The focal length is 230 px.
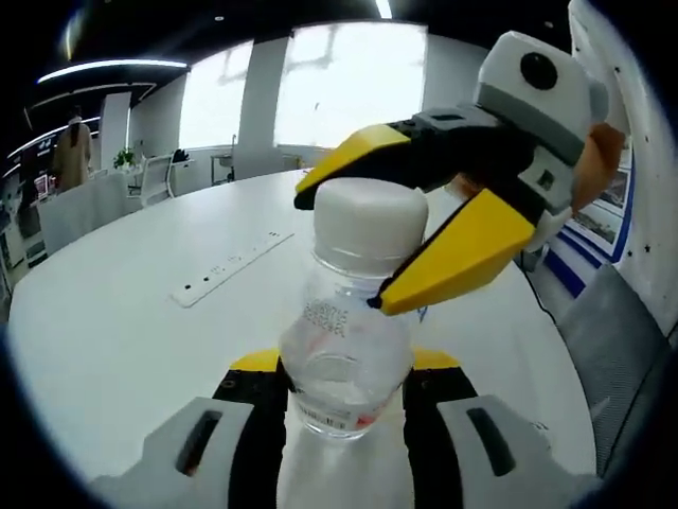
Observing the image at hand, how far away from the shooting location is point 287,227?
1.672 feet

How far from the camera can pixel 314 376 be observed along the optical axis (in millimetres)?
76

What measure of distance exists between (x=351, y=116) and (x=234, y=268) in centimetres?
249.0

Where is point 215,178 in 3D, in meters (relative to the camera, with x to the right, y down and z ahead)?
(-1.853, -1.053, 2.675)

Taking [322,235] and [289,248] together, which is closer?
[322,235]

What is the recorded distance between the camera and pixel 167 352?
0.538 feet

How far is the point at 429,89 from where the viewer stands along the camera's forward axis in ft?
5.89

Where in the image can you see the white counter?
(106, 339)

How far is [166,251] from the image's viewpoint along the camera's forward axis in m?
0.33

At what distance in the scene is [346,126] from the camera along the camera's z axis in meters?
2.30

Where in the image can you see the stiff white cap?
(371,223)

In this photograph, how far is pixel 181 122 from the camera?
287.8cm

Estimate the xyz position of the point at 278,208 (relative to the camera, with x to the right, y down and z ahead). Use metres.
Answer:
(-0.199, -0.131, 0.632)

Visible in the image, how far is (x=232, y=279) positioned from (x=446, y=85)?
2625 millimetres

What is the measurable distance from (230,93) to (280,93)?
1.05 metres

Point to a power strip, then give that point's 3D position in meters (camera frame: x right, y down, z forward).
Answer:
(228, 267), at (-0.191, 0.025, 0.328)

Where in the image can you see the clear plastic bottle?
[344, 350]

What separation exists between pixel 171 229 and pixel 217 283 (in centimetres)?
29.6

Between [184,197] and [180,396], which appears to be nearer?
[180,396]

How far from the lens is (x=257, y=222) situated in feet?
1.69

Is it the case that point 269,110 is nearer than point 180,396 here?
No
